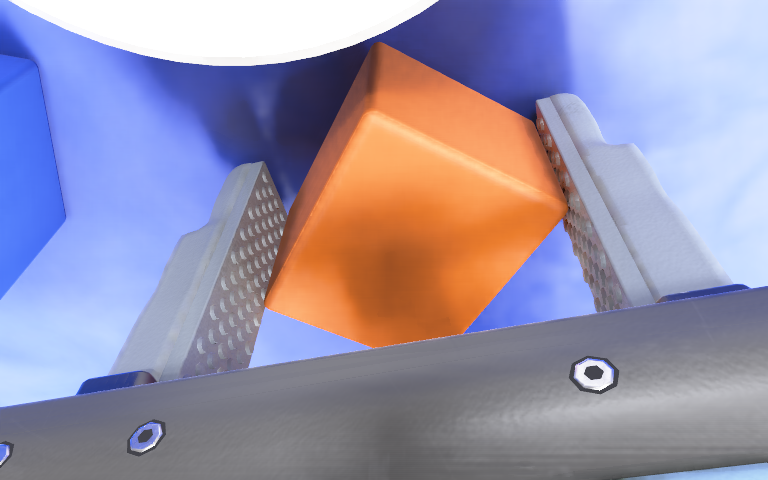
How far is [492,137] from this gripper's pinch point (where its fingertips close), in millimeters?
37

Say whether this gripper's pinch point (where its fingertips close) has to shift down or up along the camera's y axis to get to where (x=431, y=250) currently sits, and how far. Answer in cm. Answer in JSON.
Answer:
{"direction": "down", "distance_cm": 2.2}

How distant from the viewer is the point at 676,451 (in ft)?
0.163

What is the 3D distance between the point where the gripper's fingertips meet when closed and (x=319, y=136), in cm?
2.4

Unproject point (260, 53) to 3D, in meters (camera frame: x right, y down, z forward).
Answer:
(-0.018, -0.027, 0.083)

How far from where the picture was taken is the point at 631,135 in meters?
0.150

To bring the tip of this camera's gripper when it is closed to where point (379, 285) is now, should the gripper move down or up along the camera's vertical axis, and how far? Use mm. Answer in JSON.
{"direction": "down", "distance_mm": 30}

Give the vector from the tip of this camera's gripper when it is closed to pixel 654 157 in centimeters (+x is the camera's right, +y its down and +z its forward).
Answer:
(6.8, -0.2, 0.3)

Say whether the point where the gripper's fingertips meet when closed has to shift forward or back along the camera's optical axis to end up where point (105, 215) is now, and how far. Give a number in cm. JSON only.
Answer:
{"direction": "forward", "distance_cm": 1.9}

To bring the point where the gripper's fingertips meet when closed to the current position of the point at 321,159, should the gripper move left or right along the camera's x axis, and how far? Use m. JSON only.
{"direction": "left", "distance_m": 0.020}

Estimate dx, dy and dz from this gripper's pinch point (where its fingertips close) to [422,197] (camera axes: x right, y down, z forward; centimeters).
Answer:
(0.2, 1.2, -4.1)

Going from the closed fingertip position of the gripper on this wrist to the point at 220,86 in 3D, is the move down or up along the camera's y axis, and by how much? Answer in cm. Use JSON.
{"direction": "up", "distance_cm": 1.9}

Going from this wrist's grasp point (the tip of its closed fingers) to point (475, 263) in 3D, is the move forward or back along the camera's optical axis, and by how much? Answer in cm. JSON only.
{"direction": "back", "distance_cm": 3.2}

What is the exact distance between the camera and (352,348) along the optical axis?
7.95 inches

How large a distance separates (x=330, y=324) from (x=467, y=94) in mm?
62

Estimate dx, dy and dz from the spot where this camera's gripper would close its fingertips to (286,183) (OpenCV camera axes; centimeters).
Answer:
(-3.3, 0.4, 1.1)

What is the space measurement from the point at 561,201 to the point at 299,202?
0.063 m

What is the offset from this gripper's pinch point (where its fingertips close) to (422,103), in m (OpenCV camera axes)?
(0.003, -0.007, -0.037)

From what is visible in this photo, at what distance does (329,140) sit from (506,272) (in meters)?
0.051

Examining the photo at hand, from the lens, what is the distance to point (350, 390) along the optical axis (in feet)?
0.211
